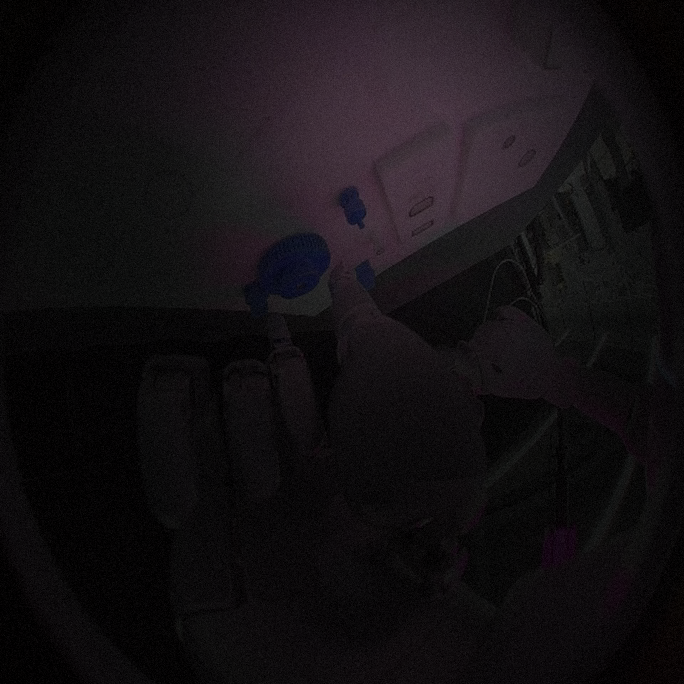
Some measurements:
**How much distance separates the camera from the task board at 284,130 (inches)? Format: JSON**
{"result_in": 2.4}

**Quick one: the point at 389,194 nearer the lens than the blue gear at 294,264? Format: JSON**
{"result": true}

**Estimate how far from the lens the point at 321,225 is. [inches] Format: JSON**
{"result_in": 5.1}

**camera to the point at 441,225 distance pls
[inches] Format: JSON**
{"result_in": 7.0}

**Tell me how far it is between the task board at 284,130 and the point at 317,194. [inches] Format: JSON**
{"result_in": 1.7}

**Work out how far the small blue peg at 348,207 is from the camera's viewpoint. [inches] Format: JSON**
{"result_in": 4.3}

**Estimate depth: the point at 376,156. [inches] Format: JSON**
{"result_in": 3.5}

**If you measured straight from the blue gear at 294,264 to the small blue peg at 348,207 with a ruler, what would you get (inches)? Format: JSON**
{"result_in": 2.0}

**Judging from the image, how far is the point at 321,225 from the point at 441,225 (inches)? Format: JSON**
{"result_in": 5.5}

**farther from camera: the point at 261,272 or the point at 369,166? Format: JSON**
{"result": "point at 261,272"}

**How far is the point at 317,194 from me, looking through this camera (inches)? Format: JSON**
{"result_in": 4.0}

